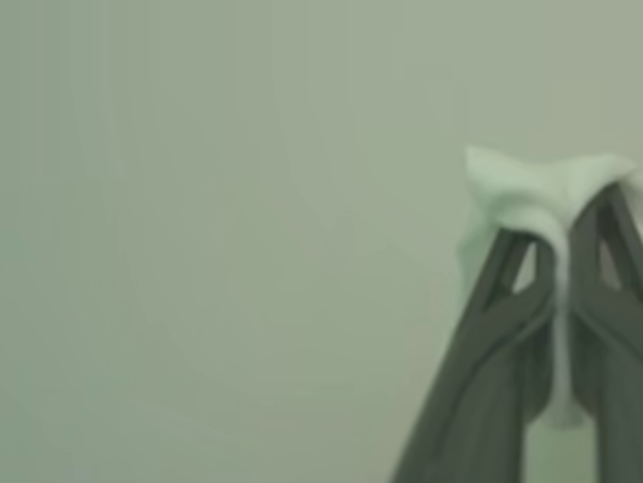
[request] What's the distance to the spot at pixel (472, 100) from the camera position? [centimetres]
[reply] 25.2 centimeters
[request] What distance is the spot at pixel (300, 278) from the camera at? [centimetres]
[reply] 26.1 centimeters
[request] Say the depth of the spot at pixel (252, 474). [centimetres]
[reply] 27.0 centimeters
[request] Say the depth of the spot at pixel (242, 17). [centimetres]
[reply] 25.2 centimeters
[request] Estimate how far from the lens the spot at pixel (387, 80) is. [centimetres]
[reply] 25.3 centimeters
